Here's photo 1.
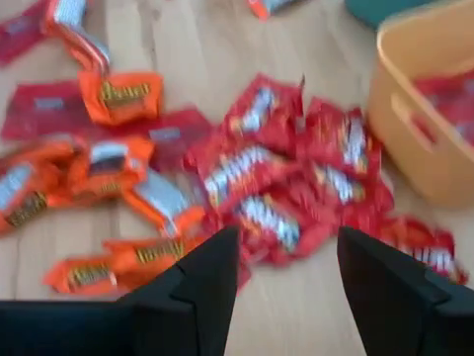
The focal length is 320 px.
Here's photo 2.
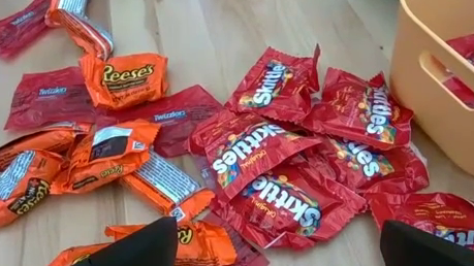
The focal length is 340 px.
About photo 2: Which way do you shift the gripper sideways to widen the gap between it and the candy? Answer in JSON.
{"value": "left"}
